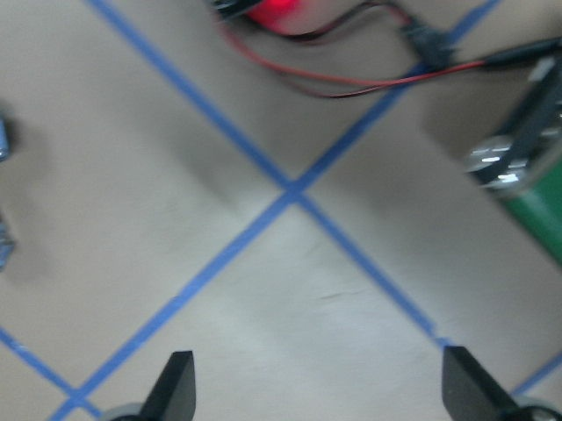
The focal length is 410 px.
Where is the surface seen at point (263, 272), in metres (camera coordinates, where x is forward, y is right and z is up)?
(0.302, -0.015, -0.045)

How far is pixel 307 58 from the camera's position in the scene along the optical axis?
27.4 centimetres

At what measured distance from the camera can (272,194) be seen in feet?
0.954

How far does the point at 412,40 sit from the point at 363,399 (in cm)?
26.8

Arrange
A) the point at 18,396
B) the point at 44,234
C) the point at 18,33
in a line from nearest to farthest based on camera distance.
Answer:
the point at 18,33 → the point at 44,234 → the point at 18,396

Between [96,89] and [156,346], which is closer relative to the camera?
[96,89]

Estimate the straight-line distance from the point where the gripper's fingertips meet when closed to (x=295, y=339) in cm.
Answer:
15.9

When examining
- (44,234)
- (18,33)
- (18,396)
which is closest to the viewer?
(18,33)

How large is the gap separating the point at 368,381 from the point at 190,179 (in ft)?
0.683

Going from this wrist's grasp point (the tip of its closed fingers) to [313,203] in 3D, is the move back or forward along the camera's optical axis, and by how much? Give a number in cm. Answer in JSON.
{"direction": "forward", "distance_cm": 13.2}

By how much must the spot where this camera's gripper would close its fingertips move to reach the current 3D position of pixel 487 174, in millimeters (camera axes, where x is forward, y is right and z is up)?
(61, 99, 78)

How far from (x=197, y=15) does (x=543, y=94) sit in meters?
0.216

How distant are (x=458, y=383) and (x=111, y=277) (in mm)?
251

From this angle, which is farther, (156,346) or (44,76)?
(156,346)

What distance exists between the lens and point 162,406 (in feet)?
0.365

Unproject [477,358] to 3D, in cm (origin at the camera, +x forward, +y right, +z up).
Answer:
(31.8, 15.1, -11.4)

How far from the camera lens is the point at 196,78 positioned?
0.903 feet

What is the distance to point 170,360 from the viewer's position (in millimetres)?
138

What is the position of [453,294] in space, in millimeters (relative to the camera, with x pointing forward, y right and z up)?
(307, 128, -62)

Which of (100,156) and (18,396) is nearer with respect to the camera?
(100,156)

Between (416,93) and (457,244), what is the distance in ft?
0.371

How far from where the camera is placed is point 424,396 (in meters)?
0.324

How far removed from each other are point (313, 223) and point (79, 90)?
18.5cm

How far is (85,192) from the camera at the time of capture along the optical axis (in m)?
0.290

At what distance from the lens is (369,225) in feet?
0.972

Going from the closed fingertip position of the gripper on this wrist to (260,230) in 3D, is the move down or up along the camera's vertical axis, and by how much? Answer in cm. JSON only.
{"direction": "up", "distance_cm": 4.4}

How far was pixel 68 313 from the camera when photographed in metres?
0.308
